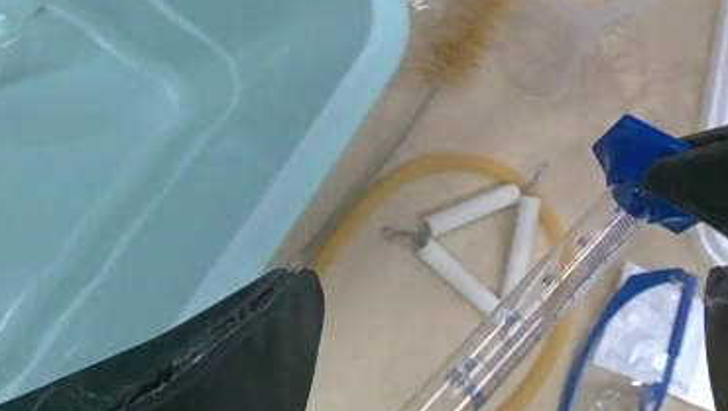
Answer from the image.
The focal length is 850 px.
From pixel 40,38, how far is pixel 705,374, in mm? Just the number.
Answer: 378
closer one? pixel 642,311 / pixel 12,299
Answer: pixel 12,299
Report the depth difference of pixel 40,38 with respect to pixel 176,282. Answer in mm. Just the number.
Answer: 105
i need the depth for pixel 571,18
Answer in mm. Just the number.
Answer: 463
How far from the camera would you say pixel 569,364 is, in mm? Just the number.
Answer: 440
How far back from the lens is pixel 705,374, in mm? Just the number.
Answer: 473
